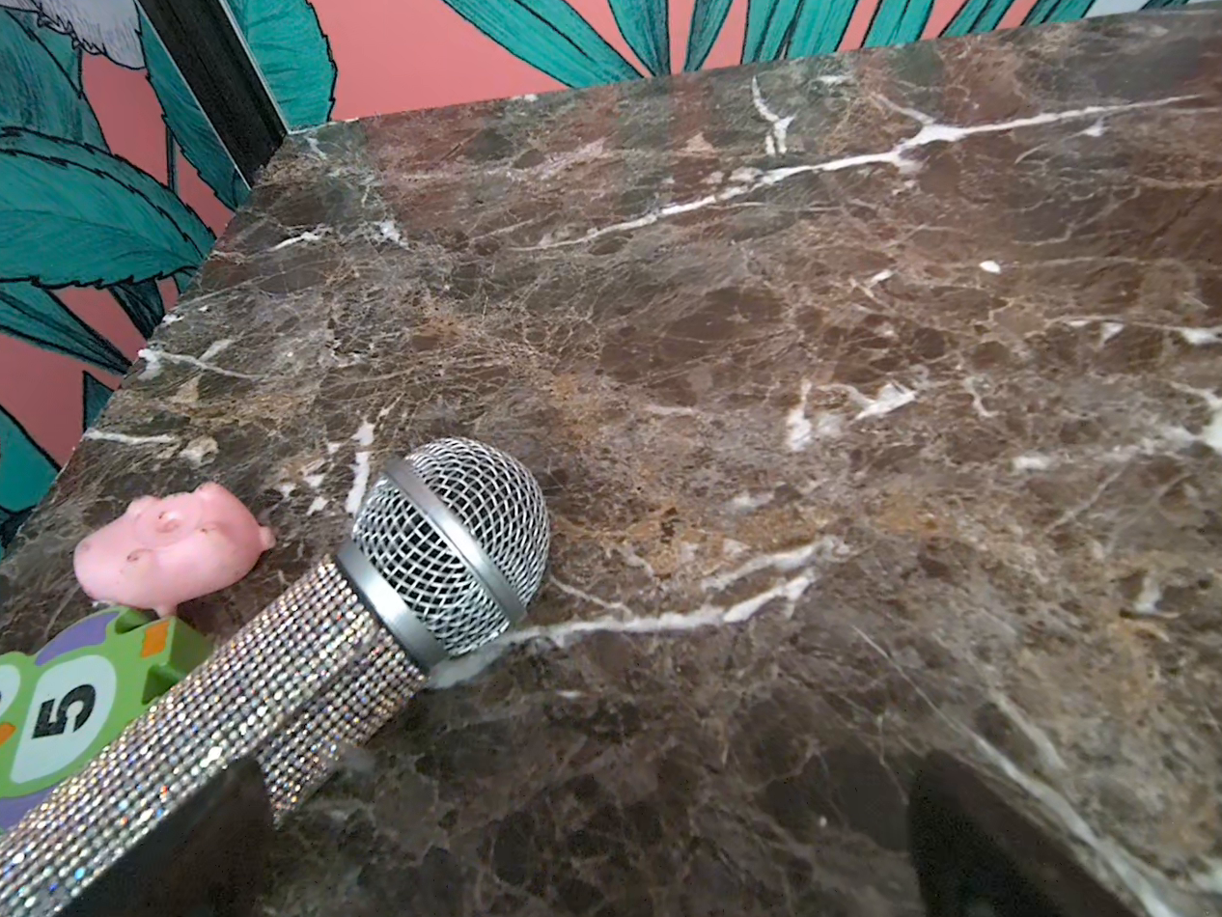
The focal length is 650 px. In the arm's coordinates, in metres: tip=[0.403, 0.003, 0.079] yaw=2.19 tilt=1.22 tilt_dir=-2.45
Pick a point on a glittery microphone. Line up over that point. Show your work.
Glittery microphone: pixel (432, 575)
Where the gripper would land: (633, 881)
Error right in the image ≈ -0.038 m
Error up in the image ≈ 0.049 m
Image right, in the arm's axes = (cos(yaw), sin(yaw)) = (cos(2.19), sin(2.19)) = (-0.580, 0.814)
Image up, in the arm's axes = (-sin(yaw), cos(yaw)) = (-0.814, -0.580)
Move = error right × image right + error up × image up = -0.038 × (-0.580, 0.814) + 0.049 × (-0.814, -0.580) = (-0.018, -0.059) m
New position = tip + move = (0.403, 0.003) + (-0.018, -0.059) = (0.385, -0.056) m
Distance to move = √((-0.018)² + (-0.059)²) = 0.062 m
Lined up already (within 0.02 m)? 0.062 ≥ 0.02, so no
